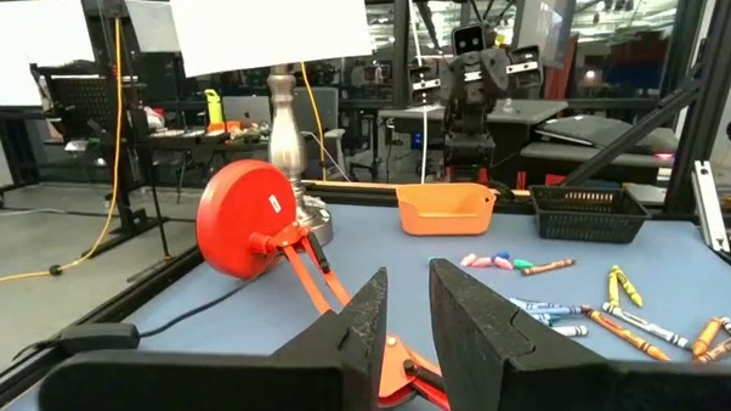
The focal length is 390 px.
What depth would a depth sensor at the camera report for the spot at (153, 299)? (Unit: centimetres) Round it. approximately 46 cm
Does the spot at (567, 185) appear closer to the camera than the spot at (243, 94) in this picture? yes
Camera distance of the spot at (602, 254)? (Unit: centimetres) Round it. approximately 55 cm
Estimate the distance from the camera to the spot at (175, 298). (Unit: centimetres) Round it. approximately 46 cm
